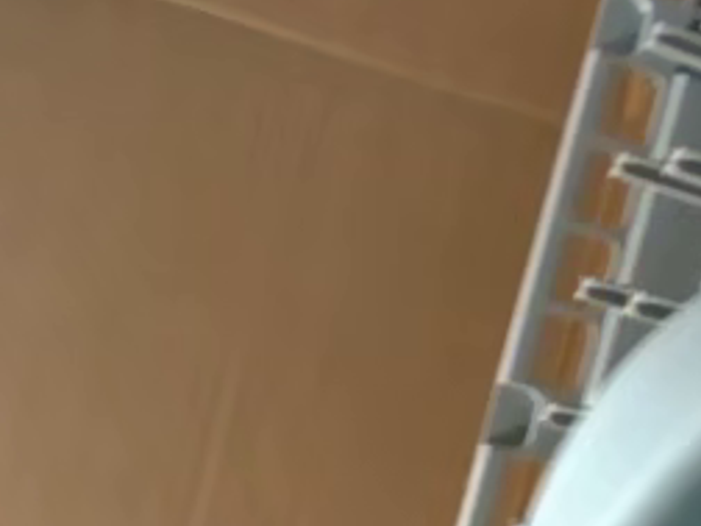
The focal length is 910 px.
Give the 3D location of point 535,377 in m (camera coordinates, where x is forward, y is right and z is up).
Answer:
(0.415, 0.087, -0.053)

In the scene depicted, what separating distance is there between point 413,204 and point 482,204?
0.05m

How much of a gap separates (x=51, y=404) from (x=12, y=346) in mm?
43

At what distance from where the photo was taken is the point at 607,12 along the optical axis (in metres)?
0.41

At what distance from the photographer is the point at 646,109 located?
40.9cm

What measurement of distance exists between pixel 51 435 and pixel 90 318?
80mm

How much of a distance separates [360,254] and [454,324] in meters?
0.08

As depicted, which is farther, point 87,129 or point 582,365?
point 87,129

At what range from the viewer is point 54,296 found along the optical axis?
60.6cm

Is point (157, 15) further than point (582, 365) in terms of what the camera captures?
Yes

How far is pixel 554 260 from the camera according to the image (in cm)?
41.2

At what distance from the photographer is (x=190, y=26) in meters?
0.60

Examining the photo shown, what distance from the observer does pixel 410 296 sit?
61.8cm

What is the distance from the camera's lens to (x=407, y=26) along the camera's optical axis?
604 millimetres

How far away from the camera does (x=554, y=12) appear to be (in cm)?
60.7

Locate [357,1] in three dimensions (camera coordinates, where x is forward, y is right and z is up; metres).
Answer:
(0.601, 0.008, 0.167)

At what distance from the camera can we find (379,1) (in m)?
0.60

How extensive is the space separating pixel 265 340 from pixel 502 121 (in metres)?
0.22

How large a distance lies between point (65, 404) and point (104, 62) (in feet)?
0.71

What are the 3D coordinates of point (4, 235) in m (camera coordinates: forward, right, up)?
(0.602, -0.206, 0.015)
